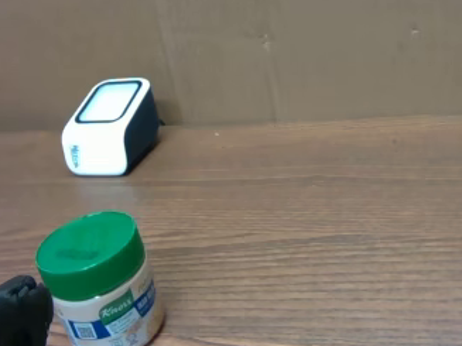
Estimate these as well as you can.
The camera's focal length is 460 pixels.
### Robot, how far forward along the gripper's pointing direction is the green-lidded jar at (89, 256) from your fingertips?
15.9 cm

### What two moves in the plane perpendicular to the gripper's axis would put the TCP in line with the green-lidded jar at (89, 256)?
left 12.6 cm, down 12.0 cm

